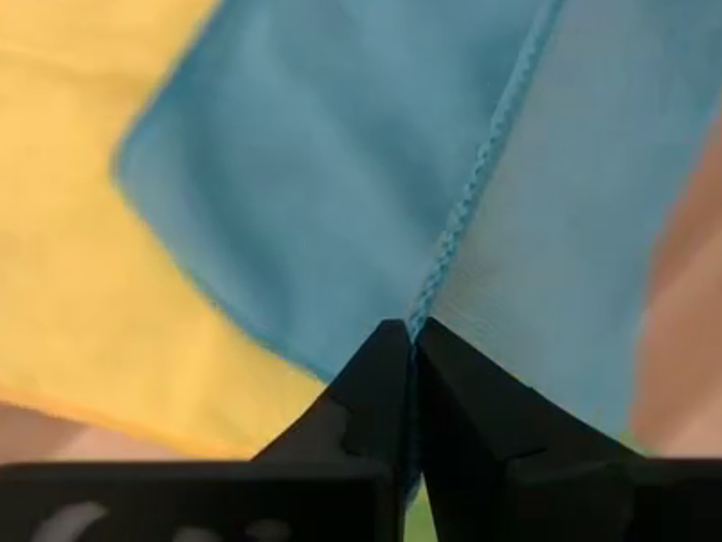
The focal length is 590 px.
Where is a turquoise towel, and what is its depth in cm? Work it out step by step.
Location: (431, 45)
Edge pixels: (208, 25), (678, 188)
Span in the image = sqrt((678 - 208)^2 + (188 - 25)^2) = 497 px
Actual span: about 21.9 cm
Distance from the camera = focal length * actual span / span in the image = 590 * 21.9 / 497 = 26.0 cm
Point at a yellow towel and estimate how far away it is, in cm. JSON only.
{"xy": [24, 301], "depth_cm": 24.4}
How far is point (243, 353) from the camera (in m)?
0.24
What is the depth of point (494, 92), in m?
0.25
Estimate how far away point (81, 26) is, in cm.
25.9
